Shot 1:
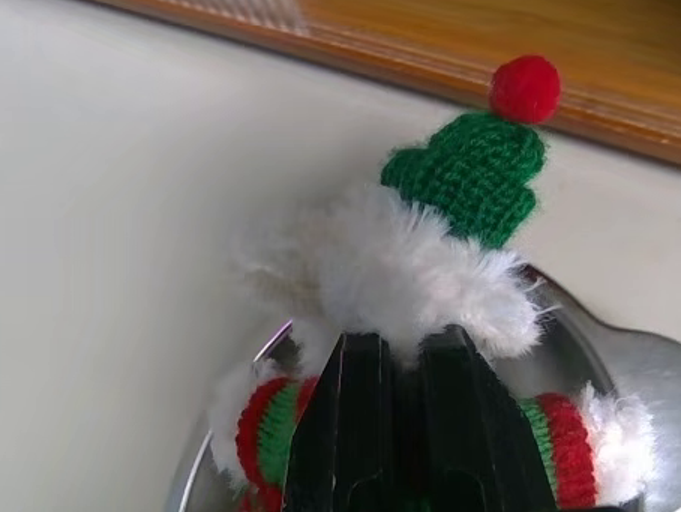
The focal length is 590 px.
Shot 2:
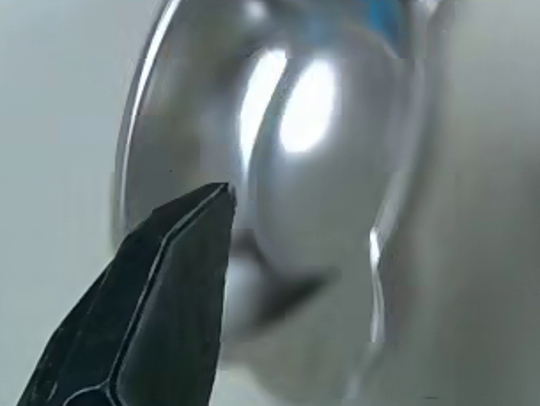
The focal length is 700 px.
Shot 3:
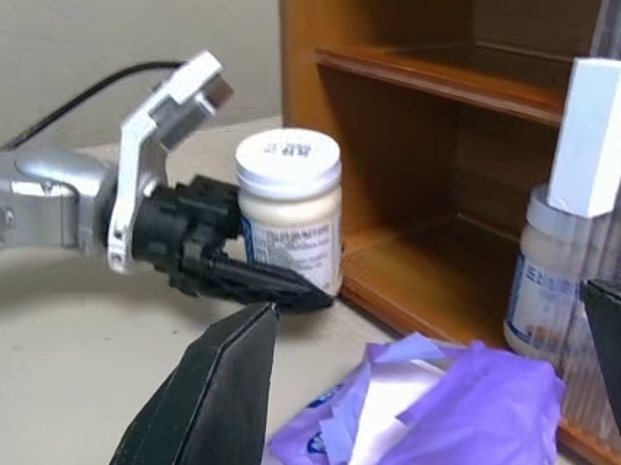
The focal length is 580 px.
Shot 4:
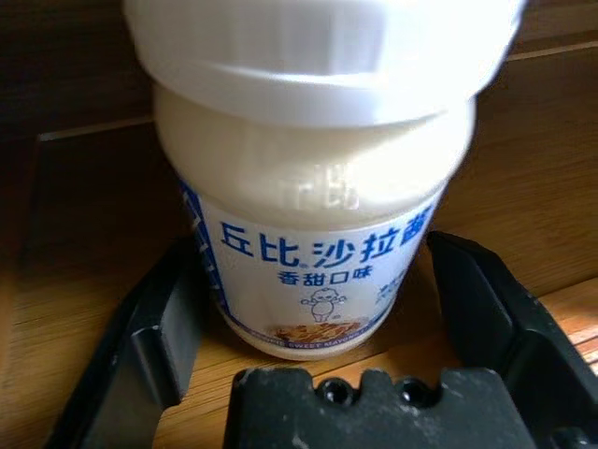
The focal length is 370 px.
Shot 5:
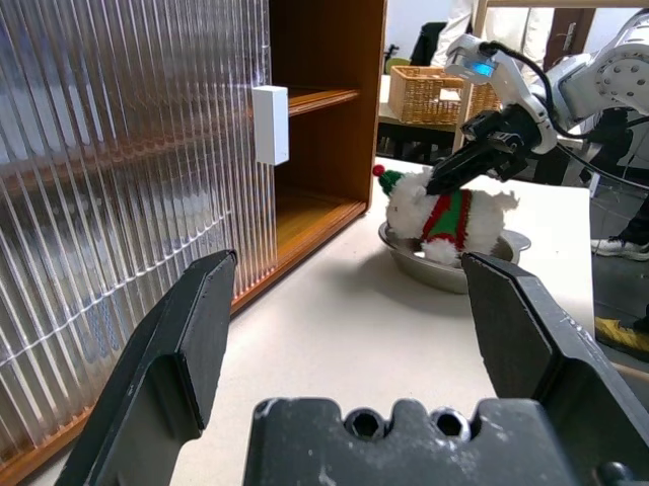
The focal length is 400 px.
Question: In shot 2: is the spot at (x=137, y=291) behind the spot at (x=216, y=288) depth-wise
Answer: No

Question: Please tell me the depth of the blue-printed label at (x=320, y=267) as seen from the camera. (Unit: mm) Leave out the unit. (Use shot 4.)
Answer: 67

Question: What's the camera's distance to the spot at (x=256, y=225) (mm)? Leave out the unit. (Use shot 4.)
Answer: 62

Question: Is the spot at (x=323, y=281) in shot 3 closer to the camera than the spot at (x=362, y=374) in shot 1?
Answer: No

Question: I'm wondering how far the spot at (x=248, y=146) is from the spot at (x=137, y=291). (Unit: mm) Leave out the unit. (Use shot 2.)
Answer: 157

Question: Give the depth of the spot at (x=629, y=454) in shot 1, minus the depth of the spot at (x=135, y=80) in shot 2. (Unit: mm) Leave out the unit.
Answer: -136

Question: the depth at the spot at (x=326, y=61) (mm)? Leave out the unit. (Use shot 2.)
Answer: 216

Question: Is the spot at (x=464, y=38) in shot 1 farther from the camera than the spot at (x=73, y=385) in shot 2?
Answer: Yes

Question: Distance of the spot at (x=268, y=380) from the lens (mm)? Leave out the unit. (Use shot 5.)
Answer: 296

